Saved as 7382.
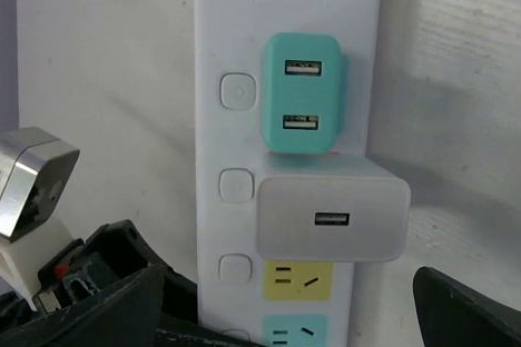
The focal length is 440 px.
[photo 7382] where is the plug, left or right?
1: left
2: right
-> 1: left
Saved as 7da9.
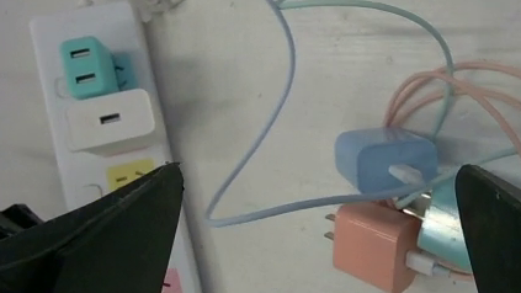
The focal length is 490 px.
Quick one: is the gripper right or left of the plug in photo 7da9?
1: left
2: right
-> 1: left
